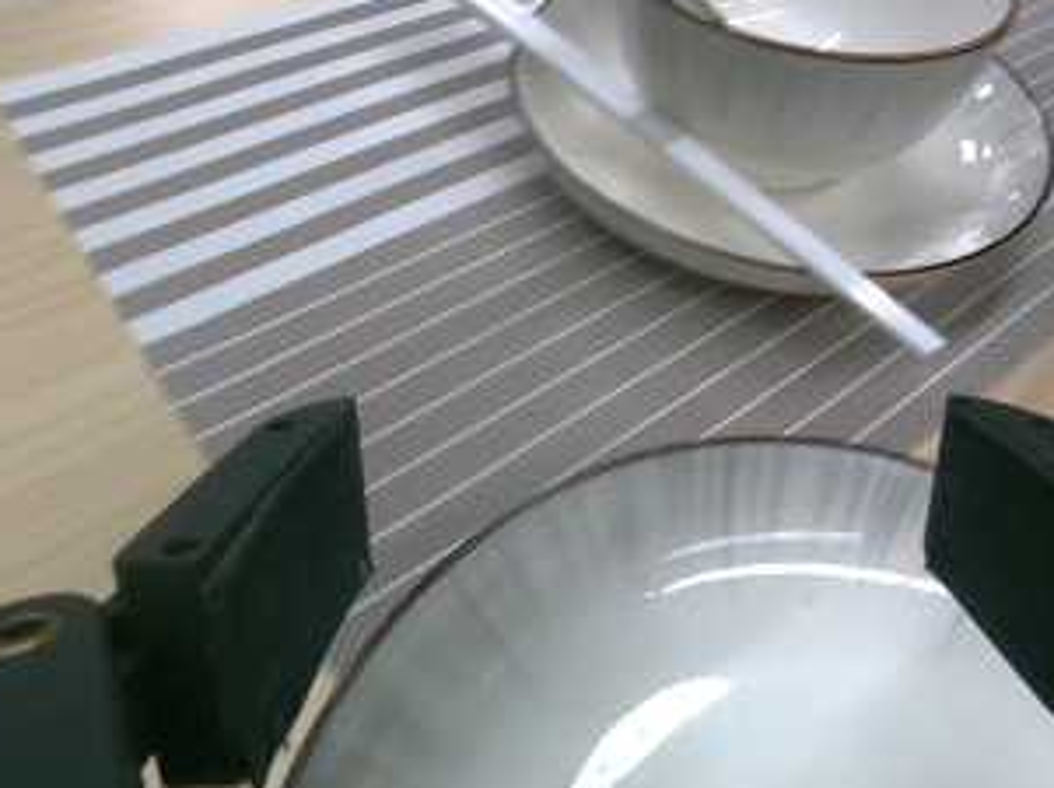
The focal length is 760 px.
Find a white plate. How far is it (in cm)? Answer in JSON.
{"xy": [691, 646], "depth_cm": 16.2}
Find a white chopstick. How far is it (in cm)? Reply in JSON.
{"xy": [632, 106], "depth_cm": 23.3}
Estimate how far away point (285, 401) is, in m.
0.205
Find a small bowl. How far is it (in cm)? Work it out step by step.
Position in the image: (807, 85)
Edge pixels: (639, 80), (975, 80)
Size in the image = 975 − 639 = 336 px
True size ≈ 9.2 cm
Distance from the camera = focal length × true size ÷ size in the image = 760 × 9.2 ÷ 336 = 20.8 cm
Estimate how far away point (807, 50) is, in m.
0.188
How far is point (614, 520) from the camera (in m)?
0.155
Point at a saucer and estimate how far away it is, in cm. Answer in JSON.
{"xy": [912, 215], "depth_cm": 25.6}
